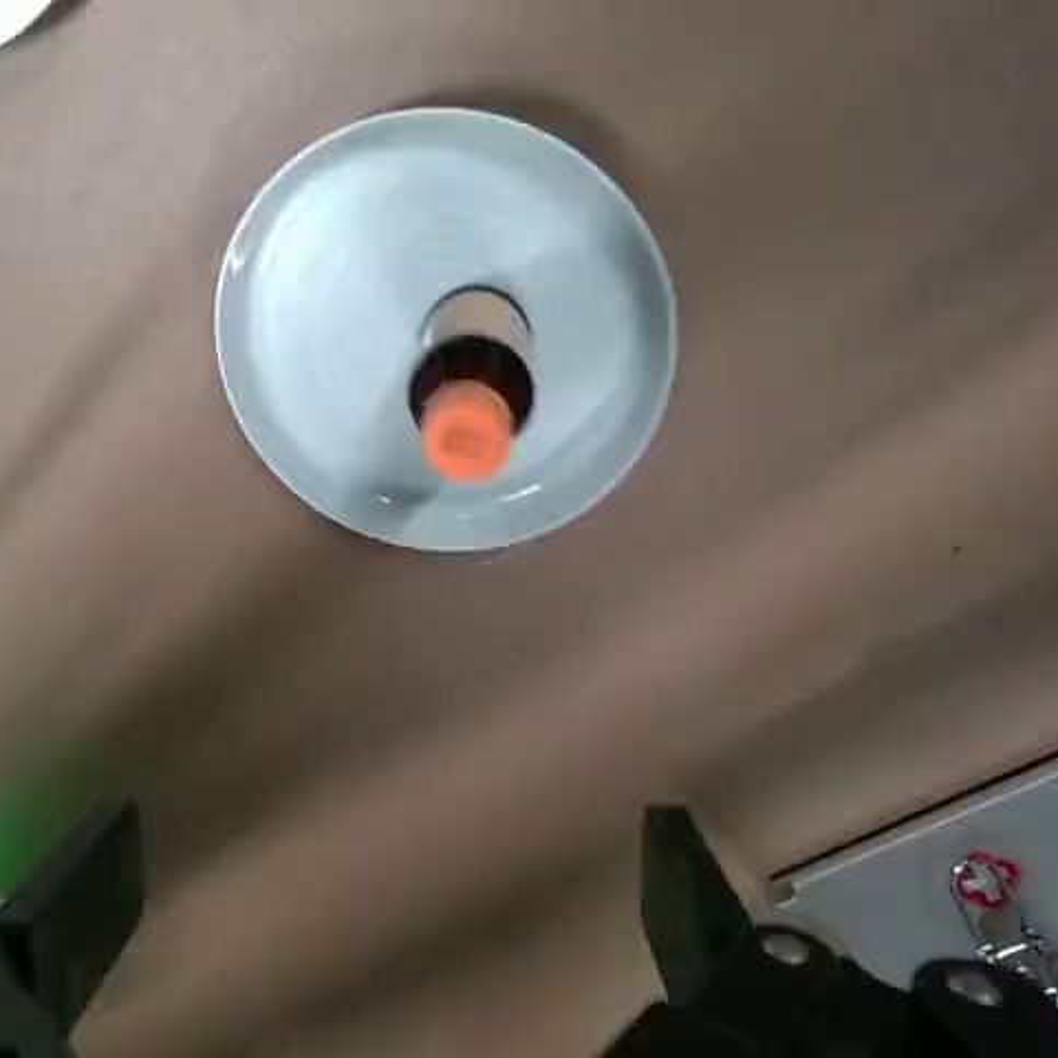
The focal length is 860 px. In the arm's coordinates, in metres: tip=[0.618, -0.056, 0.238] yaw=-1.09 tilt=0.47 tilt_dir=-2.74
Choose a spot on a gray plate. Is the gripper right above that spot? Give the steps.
Gray plate: pixel (303, 287)
Where the gripper would land: (440, 451)
Offset right in the picture ≈ -0.060 m
Offset up in the picture ≈ 0.024 m
Picture right, in the arm's axes = (cos(yaw), sin(yaw)) = (cos(-1.09), sin(-1.09)) = (0.462, -0.887)
Picture up, in the arm's axes = (-sin(yaw), cos(yaw)) = (0.887, 0.462)
Move = offset right * picture right + offset up * picture up = -0.060 * (0.462, -0.887) + 0.024 * (0.887, 0.462) = (-0.006, 0.064) m
New position = tip + move = (0.618, -0.056) + (-0.006, 0.064) = (0.612, 0.008) m
Length of the move = sqrt((-0.006)^2 + 0.064^2) = 0.064 m
Lined up (within 0.02 m)? 0.064 >= 0.02, so no
